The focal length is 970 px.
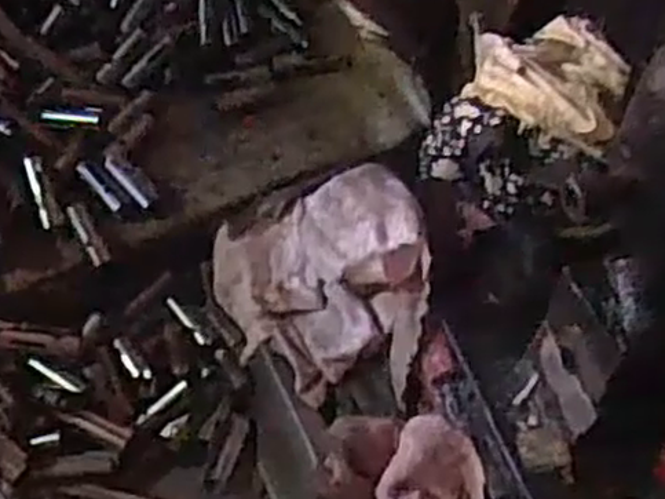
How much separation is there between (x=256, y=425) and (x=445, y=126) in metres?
0.177

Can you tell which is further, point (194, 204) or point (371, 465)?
point (194, 204)

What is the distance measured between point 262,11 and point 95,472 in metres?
0.280

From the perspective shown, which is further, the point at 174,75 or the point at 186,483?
the point at 174,75

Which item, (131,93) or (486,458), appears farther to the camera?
(131,93)

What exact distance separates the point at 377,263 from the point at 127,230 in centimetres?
12.7

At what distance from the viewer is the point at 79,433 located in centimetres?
45.1

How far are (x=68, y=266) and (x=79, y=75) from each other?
0.115m

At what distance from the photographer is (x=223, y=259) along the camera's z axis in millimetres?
486

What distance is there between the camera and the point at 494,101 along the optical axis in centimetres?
39.0

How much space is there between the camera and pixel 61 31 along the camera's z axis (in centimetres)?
51.9

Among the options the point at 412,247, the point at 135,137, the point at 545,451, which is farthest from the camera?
the point at 135,137

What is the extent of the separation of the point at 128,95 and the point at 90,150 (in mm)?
48

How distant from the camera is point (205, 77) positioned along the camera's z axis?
53.7 cm

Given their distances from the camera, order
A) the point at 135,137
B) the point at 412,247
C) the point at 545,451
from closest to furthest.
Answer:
the point at 545,451 < the point at 412,247 < the point at 135,137

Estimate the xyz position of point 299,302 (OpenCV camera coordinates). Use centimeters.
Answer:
(-1.6, 2.6, 47.9)

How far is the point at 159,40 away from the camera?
1.769 feet

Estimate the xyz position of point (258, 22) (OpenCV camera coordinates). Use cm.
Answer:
(-4.4, -13.3, 56.4)

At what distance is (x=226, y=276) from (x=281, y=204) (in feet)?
0.150

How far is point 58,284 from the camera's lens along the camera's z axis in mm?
460

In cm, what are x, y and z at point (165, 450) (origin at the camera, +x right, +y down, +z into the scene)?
(-8.0, 9.6, 46.4)

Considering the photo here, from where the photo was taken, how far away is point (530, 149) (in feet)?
1.245

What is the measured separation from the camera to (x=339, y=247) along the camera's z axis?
1.498 feet
